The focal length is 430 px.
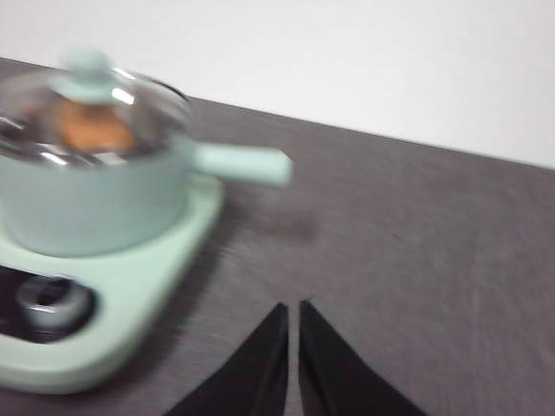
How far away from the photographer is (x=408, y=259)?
464mm

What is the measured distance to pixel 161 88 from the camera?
39.0 cm

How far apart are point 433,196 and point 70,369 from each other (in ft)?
1.565

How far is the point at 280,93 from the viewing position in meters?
0.736

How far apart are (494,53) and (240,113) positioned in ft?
1.306

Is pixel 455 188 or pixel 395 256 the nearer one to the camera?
pixel 395 256

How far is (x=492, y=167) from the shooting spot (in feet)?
2.236

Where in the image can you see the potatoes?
(93, 128)

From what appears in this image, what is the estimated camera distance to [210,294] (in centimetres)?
38.8

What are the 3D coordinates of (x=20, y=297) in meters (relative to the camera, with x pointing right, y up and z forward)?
(-0.167, -0.059, 0.290)

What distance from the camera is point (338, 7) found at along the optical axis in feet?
2.144

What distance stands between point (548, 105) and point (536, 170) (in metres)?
0.102

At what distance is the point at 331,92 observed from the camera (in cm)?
71.8

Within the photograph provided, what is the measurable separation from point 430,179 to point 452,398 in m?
0.357

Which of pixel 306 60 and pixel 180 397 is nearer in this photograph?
pixel 180 397

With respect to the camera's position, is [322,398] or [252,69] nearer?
[322,398]

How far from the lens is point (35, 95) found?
0.361 m

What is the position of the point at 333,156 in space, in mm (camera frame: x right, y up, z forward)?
(83, 76, 640)
